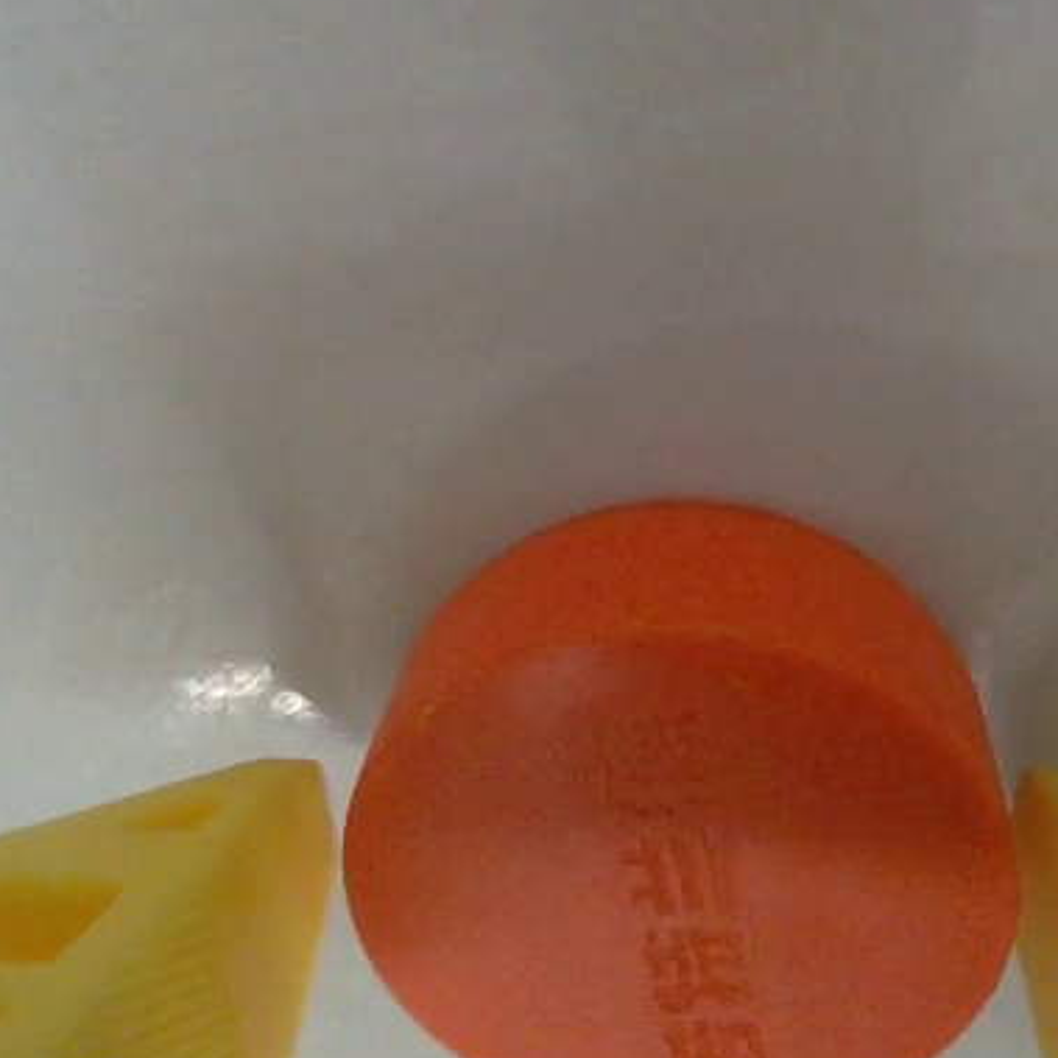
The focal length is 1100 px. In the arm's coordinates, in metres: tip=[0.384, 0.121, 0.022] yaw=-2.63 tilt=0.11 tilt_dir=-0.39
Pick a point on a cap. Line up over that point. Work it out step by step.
Cap: at (685, 827)
Going straight down, the gripper lands at: (669, 816)
Gap right in the image ≈ 0.002 m
Gap up in the image ≈ 0.012 m
Image right, in the arm's axes = (cos(yaw), sin(yaw)) = (cos(-2.63), sin(-2.63)) = (-0.872, -0.490)
Image up, in the arm's axes = (-sin(yaw), cos(yaw)) = (0.490, -0.872)
Move = gap right × image right + gap up × image up = 0.002 × (-0.872, -0.490) + 0.012 × (0.490, -0.872) = (0.004, -0.011) m
Target = tip + move = (0.384, 0.121) + (0.004, -0.011) = (0.388, 0.110) m
Length of the move = √(0.004² + (-0.011)²) = 0.012 m
Already lined up (within 0.02 m)? 0.012 < 0.02, so yes
